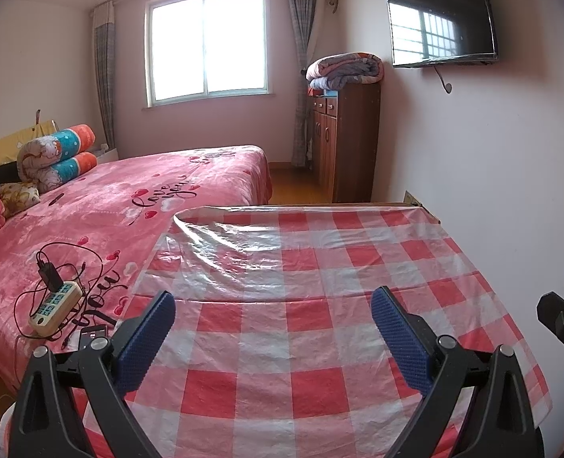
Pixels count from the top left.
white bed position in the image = not in frame
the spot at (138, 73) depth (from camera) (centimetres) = 202.2
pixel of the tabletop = (316, 361)
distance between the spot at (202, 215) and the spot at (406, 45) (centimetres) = 122.4
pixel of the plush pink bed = (97, 210)
